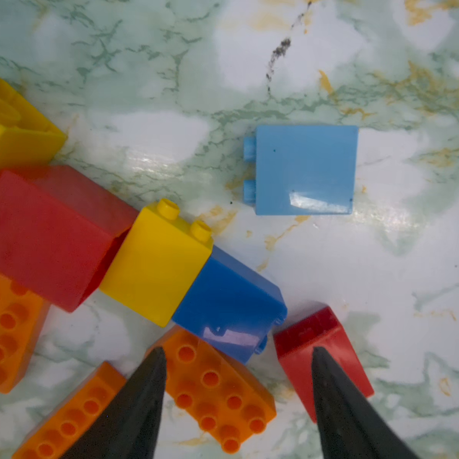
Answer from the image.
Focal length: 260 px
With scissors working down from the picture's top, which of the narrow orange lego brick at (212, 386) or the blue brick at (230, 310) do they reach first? the blue brick
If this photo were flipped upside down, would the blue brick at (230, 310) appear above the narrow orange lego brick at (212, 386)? no
